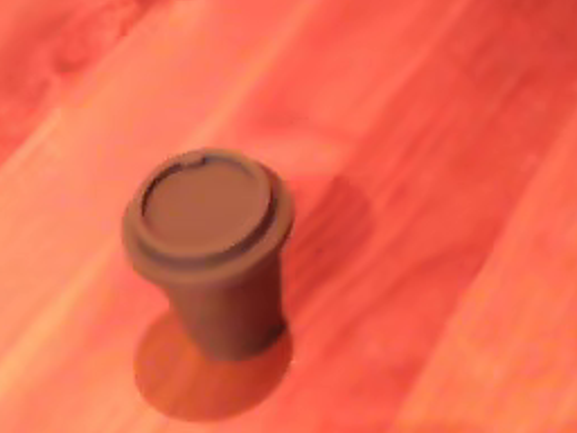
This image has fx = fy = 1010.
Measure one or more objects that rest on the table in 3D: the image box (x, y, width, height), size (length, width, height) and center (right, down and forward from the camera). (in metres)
- small brown cup: [124, 149, 169, 212]; [0.033, 0.032, 0.042]; [-0.015, 0.013, 0.221] m

